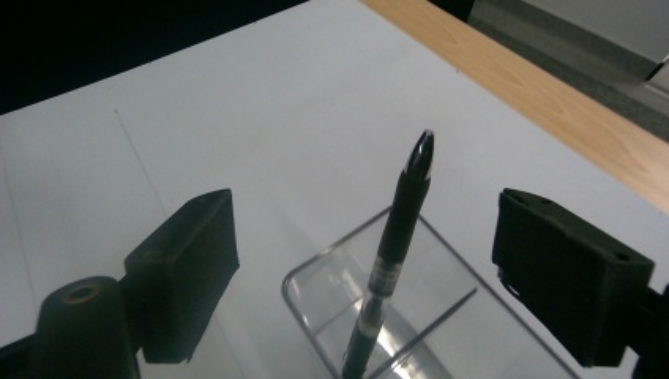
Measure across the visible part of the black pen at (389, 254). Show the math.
Physical span ≈ 1.1 cm
Edge pixels: (377, 251), (402, 259)
Apparent span = √((402 − 377)² + (259 − 251)²) = 26 px
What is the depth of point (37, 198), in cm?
26.2
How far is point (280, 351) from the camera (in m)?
0.201
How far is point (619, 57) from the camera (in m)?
1.352
